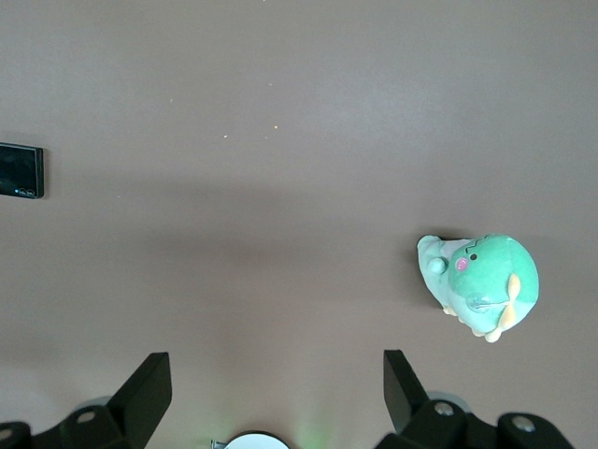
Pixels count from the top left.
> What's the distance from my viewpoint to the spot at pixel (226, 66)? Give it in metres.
0.542 m.
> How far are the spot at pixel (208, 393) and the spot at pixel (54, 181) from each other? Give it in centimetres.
45.9 cm.
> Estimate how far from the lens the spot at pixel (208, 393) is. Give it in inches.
26.4 in.
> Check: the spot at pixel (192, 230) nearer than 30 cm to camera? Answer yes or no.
No.
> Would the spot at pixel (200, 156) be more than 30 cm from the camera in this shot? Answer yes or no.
Yes.
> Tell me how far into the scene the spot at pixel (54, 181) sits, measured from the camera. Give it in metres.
0.592 m.
